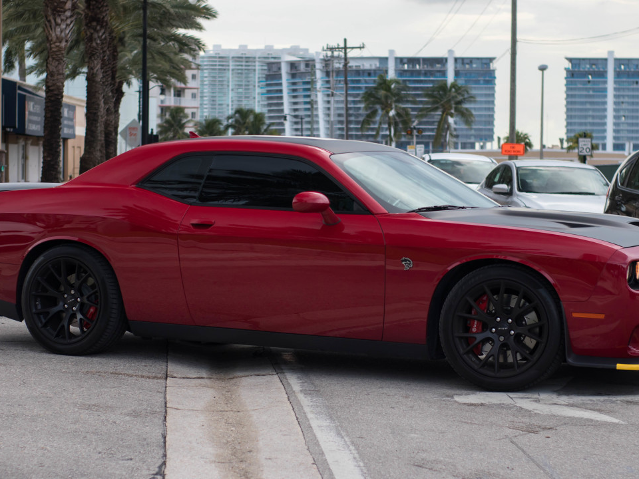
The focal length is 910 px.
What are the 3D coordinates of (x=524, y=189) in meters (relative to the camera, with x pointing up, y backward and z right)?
(0.75, -13.55, 3.06)

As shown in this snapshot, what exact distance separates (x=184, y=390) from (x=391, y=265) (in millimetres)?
1381

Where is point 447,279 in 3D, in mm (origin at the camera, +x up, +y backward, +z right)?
(-228, -5142, 726)

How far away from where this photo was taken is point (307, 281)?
212 inches

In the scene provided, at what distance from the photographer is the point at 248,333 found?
5.61m

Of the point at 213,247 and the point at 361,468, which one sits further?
the point at 213,247

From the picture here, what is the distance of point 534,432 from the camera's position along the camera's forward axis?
4322mm

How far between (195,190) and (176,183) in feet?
0.51

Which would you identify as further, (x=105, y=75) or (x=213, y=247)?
(x=105, y=75)

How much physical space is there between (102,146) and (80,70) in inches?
538

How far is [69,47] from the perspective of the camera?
38396 mm

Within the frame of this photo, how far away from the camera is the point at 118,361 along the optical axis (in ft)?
19.6

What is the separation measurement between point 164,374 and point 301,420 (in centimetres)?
140

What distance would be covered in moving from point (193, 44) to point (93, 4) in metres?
12.8

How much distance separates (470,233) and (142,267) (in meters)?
2.12

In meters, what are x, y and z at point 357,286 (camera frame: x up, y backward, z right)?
(-0.27, -5.26, 0.22)

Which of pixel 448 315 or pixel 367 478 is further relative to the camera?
pixel 448 315

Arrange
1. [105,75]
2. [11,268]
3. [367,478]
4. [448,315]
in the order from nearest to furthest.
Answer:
[367,478], [448,315], [11,268], [105,75]

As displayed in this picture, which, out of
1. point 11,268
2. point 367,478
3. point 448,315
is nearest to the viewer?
point 367,478

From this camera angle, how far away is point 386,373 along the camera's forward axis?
569cm

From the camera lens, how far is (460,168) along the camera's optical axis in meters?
18.5

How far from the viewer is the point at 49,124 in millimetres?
24854

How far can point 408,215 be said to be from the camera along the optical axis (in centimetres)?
528
